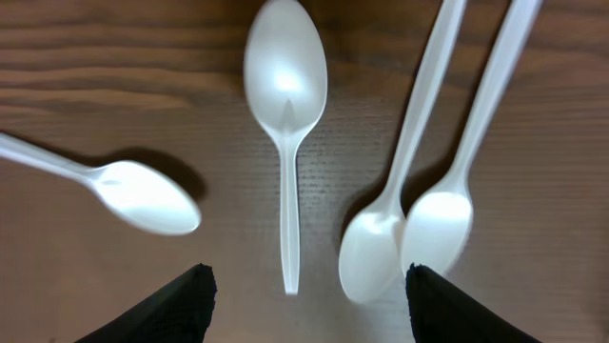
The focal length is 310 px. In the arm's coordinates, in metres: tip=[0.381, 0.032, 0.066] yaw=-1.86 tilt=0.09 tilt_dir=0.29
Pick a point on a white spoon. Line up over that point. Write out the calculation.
White spoon: pixel (368, 258)
Going straight down, the gripper lands at: (312, 180)
Gap right in the image ≈ 0.033 m
Gap up in the image ≈ -0.041 m
Image right, in the arm's axes = (cos(yaw), sin(yaw)) = (cos(-1.86), sin(-1.86)) = (-0.285, -0.958)
Image up, in the arm's axes = (-sin(yaw), cos(yaw)) = (0.958, -0.285)
Move = gap right · image right + gap up · image up = 0.033 · (-0.285, -0.958) + (-0.041) · (0.958, -0.285) = (-0.049, -0.020) m
Goal = tip + move = (0.381, 0.032) + (-0.049, -0.020) = (0.332, 0.012) m
Distance to move = √((-0.049)² + (-0.020)²) = 0.053 m
Already lined up (within 0.02 m)? 0.053 ≥ 0.02, so no
